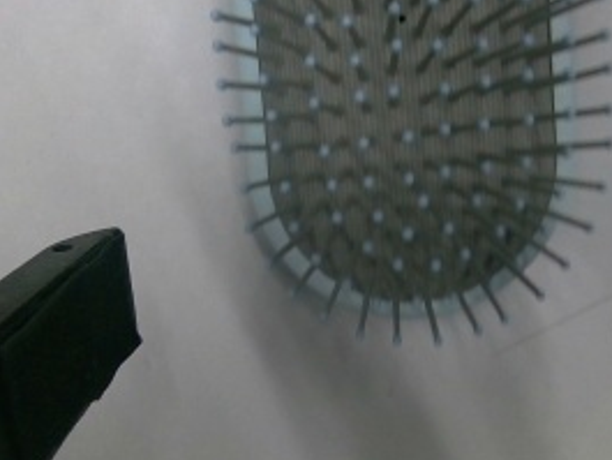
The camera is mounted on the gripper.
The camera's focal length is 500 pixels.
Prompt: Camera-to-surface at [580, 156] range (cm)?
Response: That's 12.1 cm.

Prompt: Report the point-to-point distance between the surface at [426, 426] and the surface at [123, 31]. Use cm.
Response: Straight line: 12.8 cm.

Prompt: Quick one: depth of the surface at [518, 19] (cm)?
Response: Somewhere near 11.7 cm.

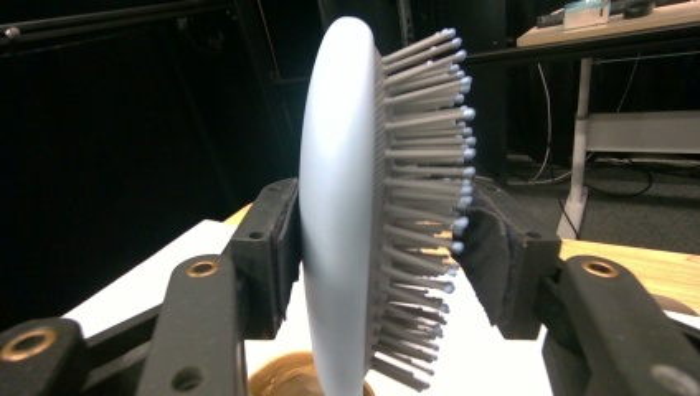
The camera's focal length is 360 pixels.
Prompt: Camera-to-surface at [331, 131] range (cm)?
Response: That's 8.0 cm.

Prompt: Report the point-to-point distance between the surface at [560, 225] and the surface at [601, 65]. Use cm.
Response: Straight line: 61.3 cm.

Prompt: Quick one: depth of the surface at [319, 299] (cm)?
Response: Somewhere near 8.8 cm.

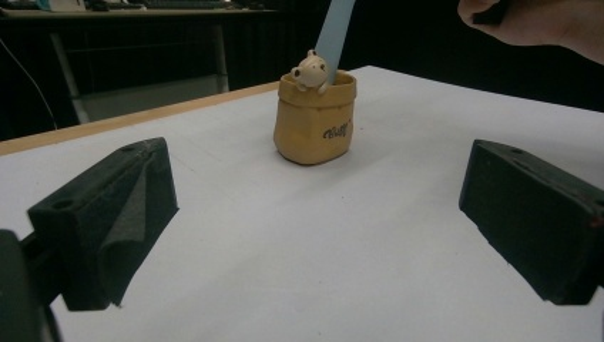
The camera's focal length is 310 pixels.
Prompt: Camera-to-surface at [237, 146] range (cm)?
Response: That's 34.6 cm.

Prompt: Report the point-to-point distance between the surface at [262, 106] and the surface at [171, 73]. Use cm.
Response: Straight line: 146.6 cm.

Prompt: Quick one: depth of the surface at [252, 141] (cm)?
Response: Somewhere near 35.6 cm.

